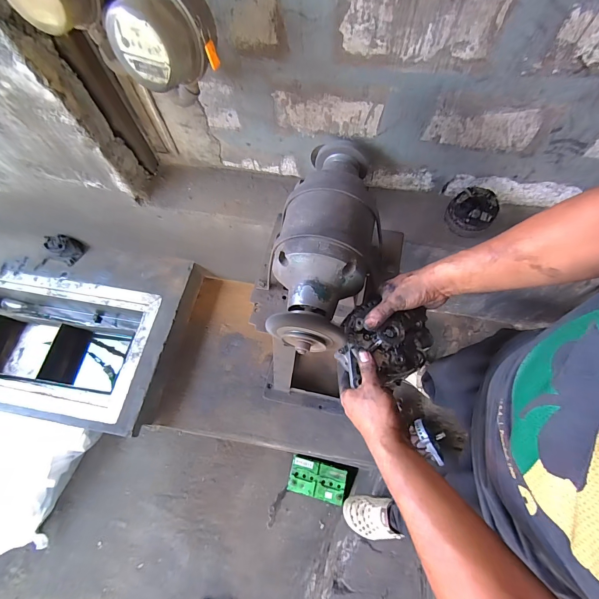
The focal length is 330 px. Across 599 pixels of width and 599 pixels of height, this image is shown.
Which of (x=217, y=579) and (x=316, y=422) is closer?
(x=316, y=422)

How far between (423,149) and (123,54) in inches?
30.21

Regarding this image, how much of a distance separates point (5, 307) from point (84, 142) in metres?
1.24

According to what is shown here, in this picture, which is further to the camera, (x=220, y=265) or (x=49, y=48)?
(x=220, y=265)

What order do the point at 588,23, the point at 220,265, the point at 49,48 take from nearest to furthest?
1. the point at 588,23
2. the point at 49,48
3. the point at 220,265

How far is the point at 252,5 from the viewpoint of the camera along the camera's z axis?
72.1 centimetres

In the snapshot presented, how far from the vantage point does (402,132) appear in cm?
91.7

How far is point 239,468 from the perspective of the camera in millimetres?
1972

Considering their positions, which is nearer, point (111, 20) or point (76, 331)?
point (111, 20)

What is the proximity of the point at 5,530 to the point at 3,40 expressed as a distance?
2.21 metres

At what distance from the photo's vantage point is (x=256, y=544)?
1.80m

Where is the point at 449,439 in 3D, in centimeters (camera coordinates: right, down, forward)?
(58.3, 54.4, 127.6)

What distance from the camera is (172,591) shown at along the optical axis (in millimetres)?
1725

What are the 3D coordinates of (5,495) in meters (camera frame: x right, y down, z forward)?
(-1.550, 1.029, 1.727)

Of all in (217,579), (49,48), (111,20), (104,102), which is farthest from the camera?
(217,579)

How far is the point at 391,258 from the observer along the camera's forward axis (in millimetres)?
733

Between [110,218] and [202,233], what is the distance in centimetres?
36.6

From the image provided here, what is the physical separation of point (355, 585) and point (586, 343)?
123.5 cm

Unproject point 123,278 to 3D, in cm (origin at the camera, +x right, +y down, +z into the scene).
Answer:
(-78.7, -9.3, 146.6)

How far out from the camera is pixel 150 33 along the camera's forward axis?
0.57 m

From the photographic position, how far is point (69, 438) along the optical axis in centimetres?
185.7

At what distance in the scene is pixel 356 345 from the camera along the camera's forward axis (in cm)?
51.4

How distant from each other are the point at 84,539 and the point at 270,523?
3.444ft
